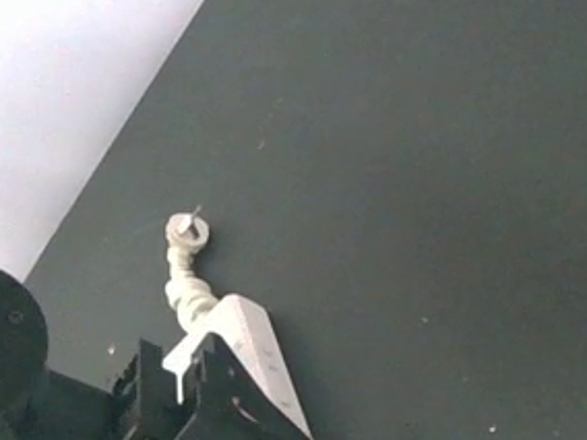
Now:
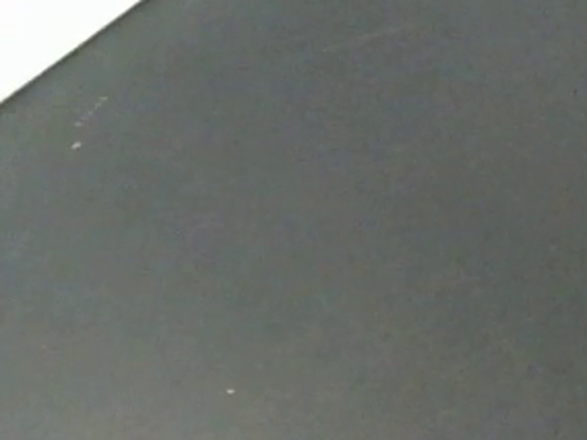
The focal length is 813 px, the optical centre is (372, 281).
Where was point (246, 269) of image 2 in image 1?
[428, 205]
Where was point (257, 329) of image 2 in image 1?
[445, 256]
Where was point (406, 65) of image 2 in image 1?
out of view
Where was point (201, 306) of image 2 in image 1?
[390, 250]
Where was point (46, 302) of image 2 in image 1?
[252, 284]
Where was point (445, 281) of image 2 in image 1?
out of view
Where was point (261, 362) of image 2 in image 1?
[453, 285]
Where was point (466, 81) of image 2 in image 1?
out of view
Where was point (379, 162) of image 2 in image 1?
[544, 70]
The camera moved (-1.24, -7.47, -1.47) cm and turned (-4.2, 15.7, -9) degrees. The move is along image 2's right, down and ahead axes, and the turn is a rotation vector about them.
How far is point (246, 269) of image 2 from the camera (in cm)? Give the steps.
Match in image 1: (428, 205)
Lens distortion: small
With the camera's turn undone = (428, 205) rotated by (4.2, -15.7, 9) degrees = (220, 135)
Disparity in y = 135 − 269 = -134 px
Pixels from centre = 135 − 281 = -146 px
Depth = (focal length × move down − pixels from centre × move ahead) / disparity = (813 × (-7.47) − (-146) × (-1.47)) / (-134) = (-6073.11 − 214.62) / (-134) = -6287.73 / (-134) = 46.9 cm
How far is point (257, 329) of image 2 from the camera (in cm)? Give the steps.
Match in image 1: (445, 256)
Lens distortion: small
With the camera's turn undone = (445, 256) rotated by (4.2, -15.7, 9) degrees = (229, 189)
Disparity in y = 189 − 329 = -140 px
Pixels from centre = 189 − 281 = -92 px
Depth = (focal length × move down − pixels from centre × move ahead) / disparity = (813 × (-7.47) − (-92) × (-1.47)) / (-140) = (-6073.11 − 135.24) / (-140) = -6208.35 / (-140) = 44.3 cm
